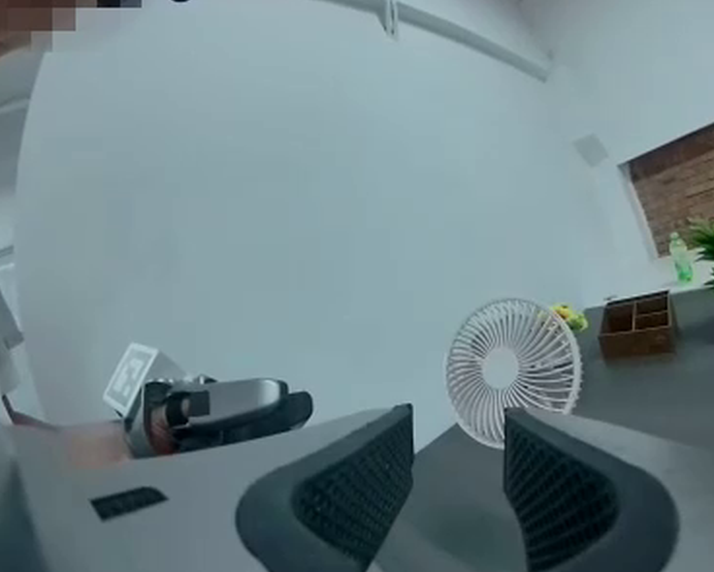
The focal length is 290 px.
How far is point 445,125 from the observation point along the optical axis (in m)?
0.929

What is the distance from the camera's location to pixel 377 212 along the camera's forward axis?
75.3 cm

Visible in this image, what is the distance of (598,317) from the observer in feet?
2.951

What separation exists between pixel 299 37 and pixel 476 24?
3.399 feet

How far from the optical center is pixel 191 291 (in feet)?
1.864

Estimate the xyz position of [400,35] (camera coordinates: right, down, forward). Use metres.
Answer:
(0.111, -0.981, 0.931)

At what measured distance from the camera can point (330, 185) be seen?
71.7 cm

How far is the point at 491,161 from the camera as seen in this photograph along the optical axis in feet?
3.261

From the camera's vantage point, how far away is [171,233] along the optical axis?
0.569 metres

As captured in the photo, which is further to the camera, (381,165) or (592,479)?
(381,165)

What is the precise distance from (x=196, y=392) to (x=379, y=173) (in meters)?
0.697

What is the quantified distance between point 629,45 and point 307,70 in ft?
6.844

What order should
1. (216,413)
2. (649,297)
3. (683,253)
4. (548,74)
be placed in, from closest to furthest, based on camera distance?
(216,413) → (649,297) → (683,253) → (548,74)

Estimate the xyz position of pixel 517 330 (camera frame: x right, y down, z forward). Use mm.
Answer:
(158, 48, 263)

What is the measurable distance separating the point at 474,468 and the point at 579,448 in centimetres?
56.6

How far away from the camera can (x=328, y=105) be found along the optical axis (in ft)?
2.471

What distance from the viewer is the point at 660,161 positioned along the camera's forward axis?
3.765 feet

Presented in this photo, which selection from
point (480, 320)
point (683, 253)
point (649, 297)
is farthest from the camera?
point (683, 253)

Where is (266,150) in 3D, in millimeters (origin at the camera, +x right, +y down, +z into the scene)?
(-223, -311, 669)

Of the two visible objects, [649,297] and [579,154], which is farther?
[579,154]

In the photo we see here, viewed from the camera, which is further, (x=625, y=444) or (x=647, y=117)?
(x=647, y=117)

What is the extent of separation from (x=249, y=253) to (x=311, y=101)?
44.7 centimetres

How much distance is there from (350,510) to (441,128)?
1074mm
